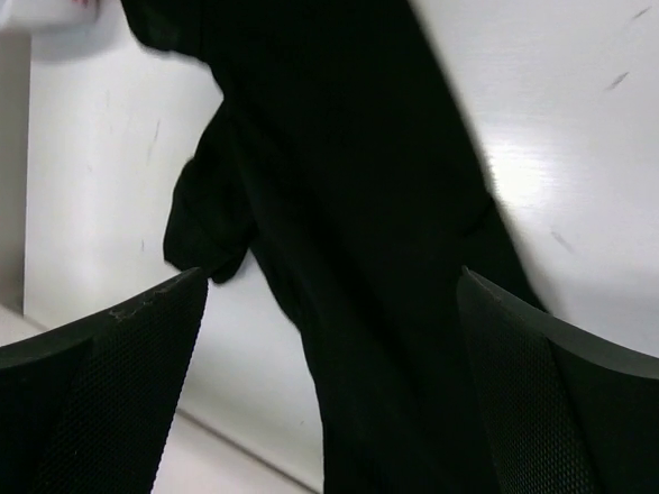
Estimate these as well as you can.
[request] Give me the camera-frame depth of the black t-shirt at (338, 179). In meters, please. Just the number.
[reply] 0.330
